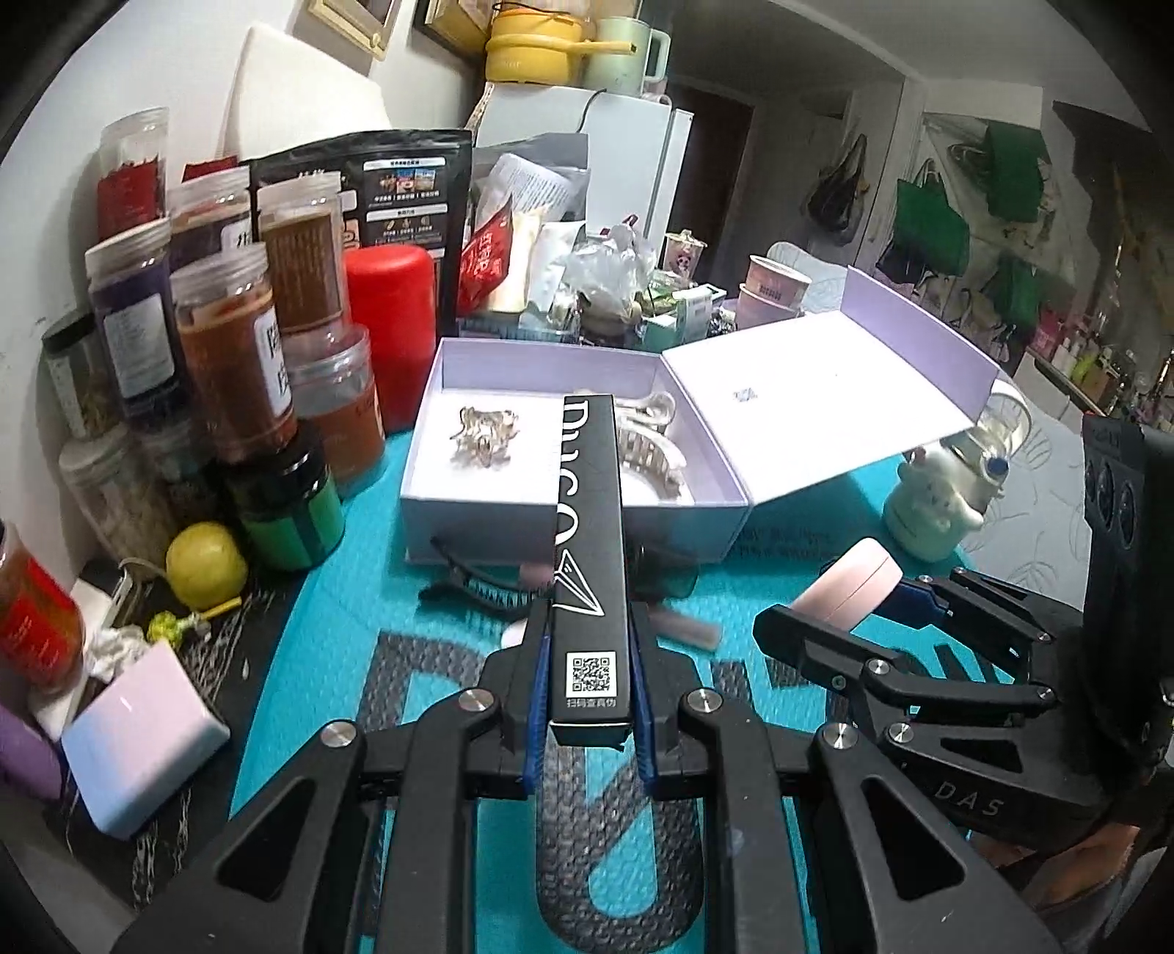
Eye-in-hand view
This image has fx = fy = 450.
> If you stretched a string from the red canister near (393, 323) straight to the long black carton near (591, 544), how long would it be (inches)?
Roughly 11.3 in in a straight line.
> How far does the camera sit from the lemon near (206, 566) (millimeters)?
Looks like 193 mm.
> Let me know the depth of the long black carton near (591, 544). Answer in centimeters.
I'd estimate 11.8 cm.
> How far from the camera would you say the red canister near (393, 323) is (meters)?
Somewhere near 0.311 m.
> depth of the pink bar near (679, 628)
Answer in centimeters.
26.1 cm or so.
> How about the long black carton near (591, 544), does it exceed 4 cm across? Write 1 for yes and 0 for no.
0
